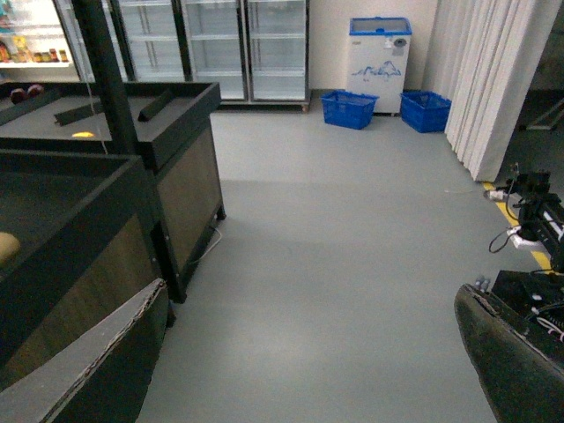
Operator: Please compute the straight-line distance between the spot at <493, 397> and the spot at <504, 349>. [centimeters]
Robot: around 1.4 centimetres
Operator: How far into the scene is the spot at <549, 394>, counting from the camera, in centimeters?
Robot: around 6.9 centimetres
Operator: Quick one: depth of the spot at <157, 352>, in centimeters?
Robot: around 9.2 centimetres
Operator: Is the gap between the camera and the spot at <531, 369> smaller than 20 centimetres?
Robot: yes
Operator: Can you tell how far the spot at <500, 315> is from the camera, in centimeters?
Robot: around 8.2 centimetres
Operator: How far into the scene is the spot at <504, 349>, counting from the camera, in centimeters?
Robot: around 8.0 centimetres
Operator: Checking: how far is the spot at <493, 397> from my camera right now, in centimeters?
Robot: around 8.4 centimetres
